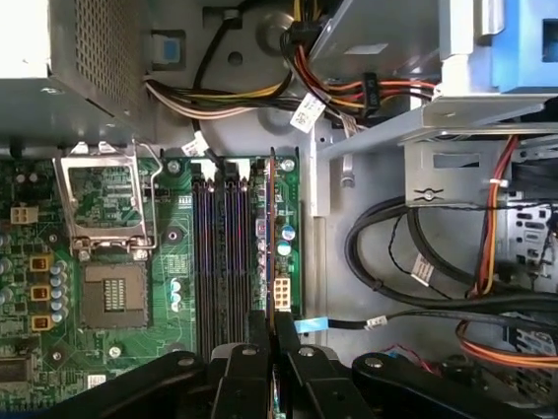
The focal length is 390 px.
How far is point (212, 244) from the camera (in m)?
0.24
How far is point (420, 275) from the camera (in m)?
0.26
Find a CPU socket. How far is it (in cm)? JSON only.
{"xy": [115, 293], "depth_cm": 24.4}
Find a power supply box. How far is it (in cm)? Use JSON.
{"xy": [26, 50], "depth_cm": 10.2}
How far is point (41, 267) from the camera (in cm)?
23.5
